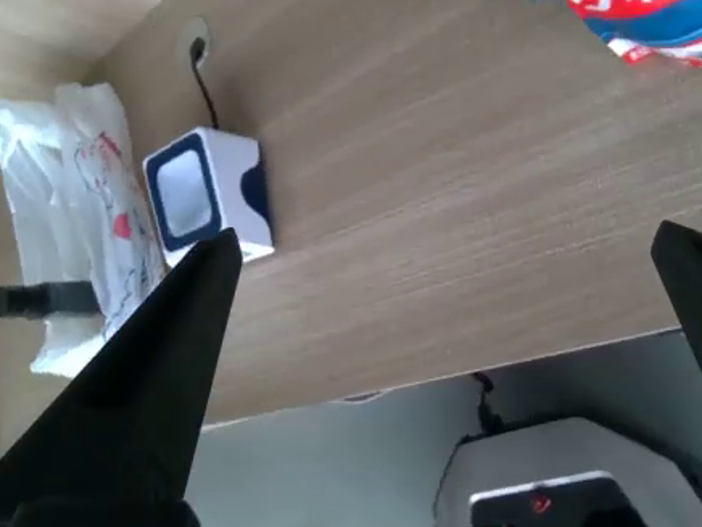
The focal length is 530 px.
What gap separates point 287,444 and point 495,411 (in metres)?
0.60

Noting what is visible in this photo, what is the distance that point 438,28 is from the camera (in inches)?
15.86

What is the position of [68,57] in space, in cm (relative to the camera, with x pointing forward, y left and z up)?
(65.5, 33.2, 24.4)

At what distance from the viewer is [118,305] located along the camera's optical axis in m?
0.55

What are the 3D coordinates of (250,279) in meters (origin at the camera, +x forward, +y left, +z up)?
(0.499, 0.092, -0.015)

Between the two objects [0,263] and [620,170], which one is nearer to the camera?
[620,170]

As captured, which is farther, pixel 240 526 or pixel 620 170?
pixel 240 526

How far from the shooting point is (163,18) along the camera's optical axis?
62.6 cm

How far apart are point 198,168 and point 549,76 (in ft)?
0.99

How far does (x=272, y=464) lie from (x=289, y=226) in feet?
3.55

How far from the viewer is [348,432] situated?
1.24 metres

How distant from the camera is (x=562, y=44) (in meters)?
0.34

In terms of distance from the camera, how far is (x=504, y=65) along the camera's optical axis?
1.202 feet

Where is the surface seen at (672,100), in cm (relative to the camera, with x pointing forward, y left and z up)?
(30.0, -19.4, 9.9)

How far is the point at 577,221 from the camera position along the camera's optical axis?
0.33 metres

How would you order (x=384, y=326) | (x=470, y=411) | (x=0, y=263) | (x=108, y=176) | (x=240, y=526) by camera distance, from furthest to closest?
(x=240, y=526) → (x=470, y=411) → (x=0, y=263) → (x=108, y=176) → (x=384, y=326)

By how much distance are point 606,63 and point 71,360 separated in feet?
1.80

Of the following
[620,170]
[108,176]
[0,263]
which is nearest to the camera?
[620,170]

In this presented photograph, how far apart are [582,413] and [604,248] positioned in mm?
702

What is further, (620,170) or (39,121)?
(39,121)

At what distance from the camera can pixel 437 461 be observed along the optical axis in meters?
1.08

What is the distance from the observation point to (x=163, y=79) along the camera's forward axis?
0.62m

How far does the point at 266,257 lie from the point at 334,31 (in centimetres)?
21.0
